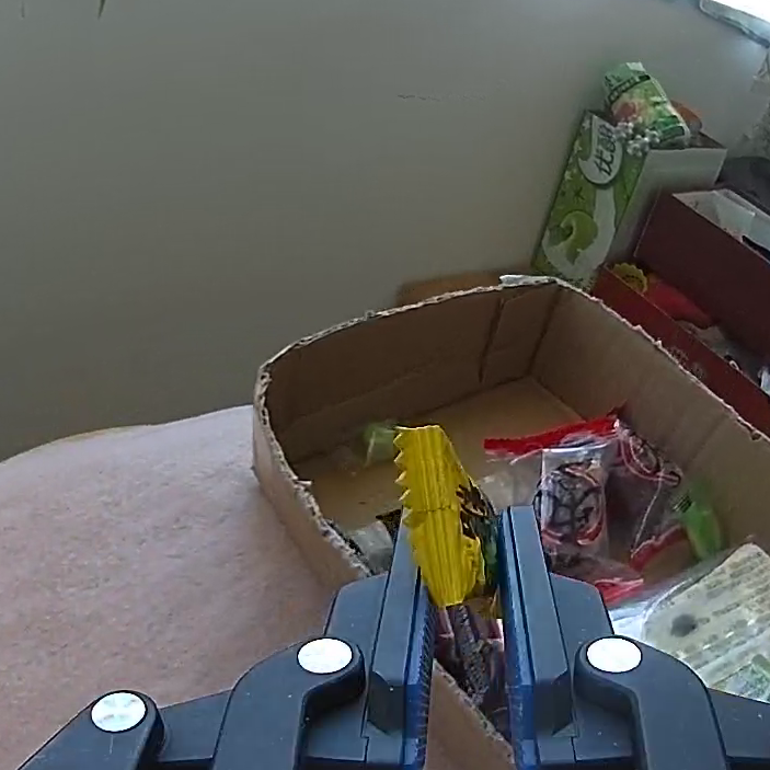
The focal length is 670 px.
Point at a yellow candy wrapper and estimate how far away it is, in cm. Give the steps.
Location: (447, 516)
Endpoints: (419, 427), (476, 596)
Apparent size = sqrt((476 - 419)^2 + (596 - 427)^2) = 178 px
Actual size ≈ 2.9 cm
Depth = focal length * actual size / apparent size = 670 * 2.9 / 178 = 10.9 cm
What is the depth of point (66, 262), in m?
0.563
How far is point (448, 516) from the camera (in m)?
0.102
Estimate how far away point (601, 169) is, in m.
0.831
